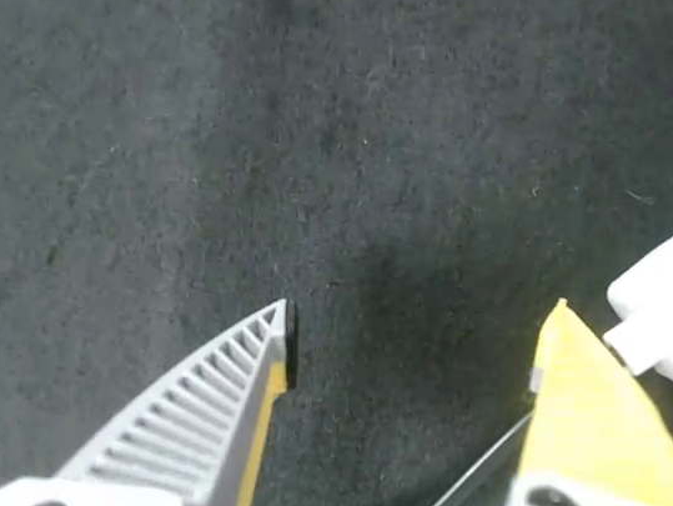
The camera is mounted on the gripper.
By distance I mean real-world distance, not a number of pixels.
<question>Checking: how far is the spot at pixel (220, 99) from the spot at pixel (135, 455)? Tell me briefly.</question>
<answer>Around 10.1cm.</answer>
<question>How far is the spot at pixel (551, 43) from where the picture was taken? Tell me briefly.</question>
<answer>14.8cm or so.</answer>
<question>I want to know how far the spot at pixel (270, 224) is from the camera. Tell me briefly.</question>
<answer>Around 15.4cm.</answer>
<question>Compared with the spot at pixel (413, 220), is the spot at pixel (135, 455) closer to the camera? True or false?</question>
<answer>True</answer>
